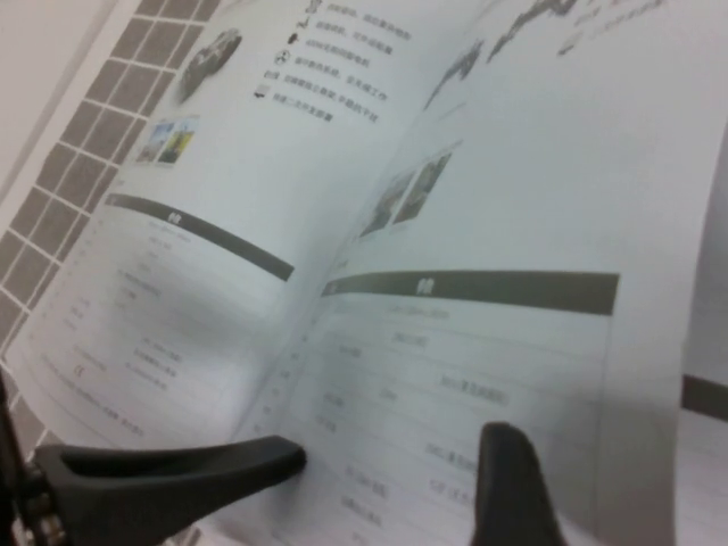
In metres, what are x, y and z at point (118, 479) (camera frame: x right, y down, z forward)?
(-0.063, 0.050, 0.181)

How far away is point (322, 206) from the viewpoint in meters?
0.32

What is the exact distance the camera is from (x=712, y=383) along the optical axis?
0.21 m

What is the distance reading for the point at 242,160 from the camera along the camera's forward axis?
33.4 cm

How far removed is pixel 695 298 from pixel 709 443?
4.6cm

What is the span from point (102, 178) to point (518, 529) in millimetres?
453

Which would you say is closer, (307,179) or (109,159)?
(307,179)

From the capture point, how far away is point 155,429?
30.6cm

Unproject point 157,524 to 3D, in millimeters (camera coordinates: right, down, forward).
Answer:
(-53, 62, 181)

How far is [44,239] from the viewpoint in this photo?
48.7cm

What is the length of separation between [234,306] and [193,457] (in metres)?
0.12

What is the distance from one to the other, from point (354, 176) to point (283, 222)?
0.04m

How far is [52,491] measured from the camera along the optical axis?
16.4 centimetres

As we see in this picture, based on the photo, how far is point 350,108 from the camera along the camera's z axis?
32.4 cm

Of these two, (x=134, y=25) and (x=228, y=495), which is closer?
(x=228, y=495)

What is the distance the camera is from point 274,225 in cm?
31.8

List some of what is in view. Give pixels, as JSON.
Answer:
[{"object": "page", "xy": [490, 341]}]

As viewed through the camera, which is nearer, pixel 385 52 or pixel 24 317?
pixel 385 52
